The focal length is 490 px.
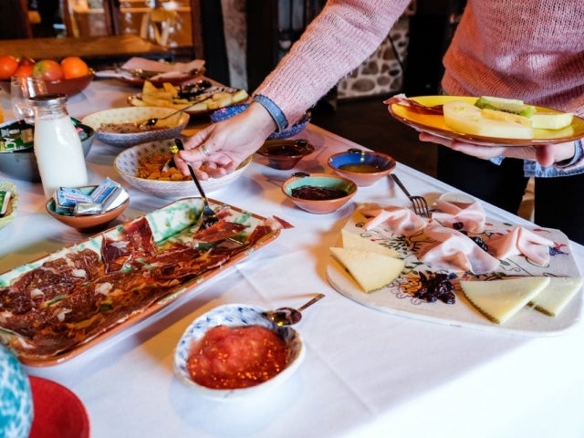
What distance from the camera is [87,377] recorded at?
634mm

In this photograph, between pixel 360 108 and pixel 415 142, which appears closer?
pixel 415 142

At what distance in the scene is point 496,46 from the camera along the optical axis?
43.4 inches

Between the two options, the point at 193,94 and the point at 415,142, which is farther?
the point at 415,142

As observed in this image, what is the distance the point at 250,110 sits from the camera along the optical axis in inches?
46.3

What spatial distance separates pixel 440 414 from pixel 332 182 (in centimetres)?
58

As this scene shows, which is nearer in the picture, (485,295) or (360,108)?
(485,295)

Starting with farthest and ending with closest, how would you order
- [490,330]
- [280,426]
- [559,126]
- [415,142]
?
1. [415,142]
2. [559,126]
3. [490,330]
4. [280,426]

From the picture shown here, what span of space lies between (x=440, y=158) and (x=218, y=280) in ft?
2.92

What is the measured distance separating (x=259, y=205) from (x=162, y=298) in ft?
1.43

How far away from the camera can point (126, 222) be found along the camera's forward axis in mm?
904

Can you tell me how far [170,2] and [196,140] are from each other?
4.48 m

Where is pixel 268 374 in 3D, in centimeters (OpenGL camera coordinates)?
(-3, -18, -59)

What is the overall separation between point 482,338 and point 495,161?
711 mm

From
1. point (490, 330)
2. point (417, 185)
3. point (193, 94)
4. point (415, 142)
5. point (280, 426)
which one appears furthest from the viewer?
point (415, 142)

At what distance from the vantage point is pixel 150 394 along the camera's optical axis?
0.60m

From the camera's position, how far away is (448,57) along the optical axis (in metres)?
1.36

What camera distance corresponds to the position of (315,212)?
1.03 meters

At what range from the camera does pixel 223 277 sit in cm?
83

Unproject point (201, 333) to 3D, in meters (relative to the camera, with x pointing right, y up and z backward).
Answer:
(-0.12, -0.15, -0.63)

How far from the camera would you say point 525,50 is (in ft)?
3.50

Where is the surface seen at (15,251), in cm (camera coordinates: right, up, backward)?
(-52, -6, -94)

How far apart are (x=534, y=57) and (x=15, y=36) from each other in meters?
5.60
